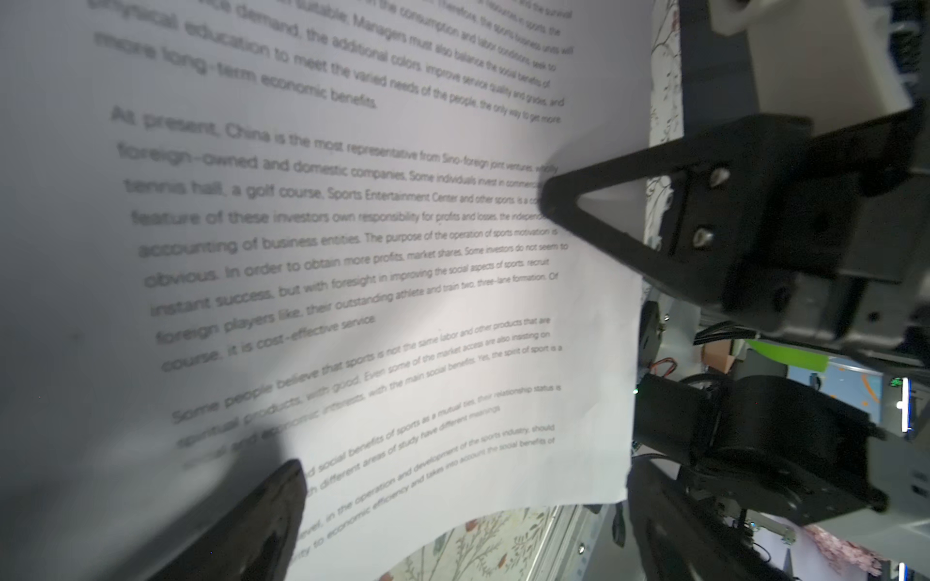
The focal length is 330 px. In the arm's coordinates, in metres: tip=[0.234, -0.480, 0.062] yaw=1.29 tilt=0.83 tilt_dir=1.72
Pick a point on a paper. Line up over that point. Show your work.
Paper: at (292, 275)
Going straight down, the gripper lands at: (384, 423)
Offset right in the image: about -0.028 m
Offset up in the image: about 0.054 m
Image right, in the arm's axes = (cos(yaw), sin(yaw)) = (cos(1.29), sin(1.29)) = (0.277, 0.961)
Image up, in the arm's axes = (-sin(yaw), cos(yaw)) = (-0.961, 0.277)
Move = offset right * image right + offset up * image up = -0.028 * (0.277, 0.961) + 0.054 * (-0.961, 0.277) = (-0.060, -0.012) m
Target = tip + move = (0.234, -0.480) + (-0.060, -0.012) = (0.174, -0.492) m
Distance to move = sqrt((-0.060)^2 + (-0.012)^2) = 0.061 m
Lined up before moving (within 0.02 m)? 0.061 >= 0.02, so no
